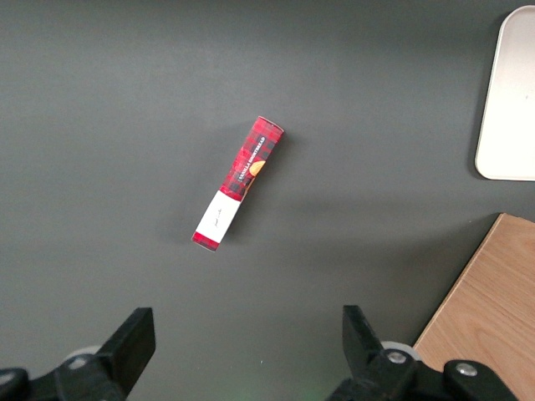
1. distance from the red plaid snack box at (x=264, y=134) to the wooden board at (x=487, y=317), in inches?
approx 18 inches
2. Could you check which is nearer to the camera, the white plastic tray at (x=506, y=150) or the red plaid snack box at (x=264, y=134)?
The red plaid snack box is nearer the lens.
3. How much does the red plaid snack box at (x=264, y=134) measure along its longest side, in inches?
around 9 inches
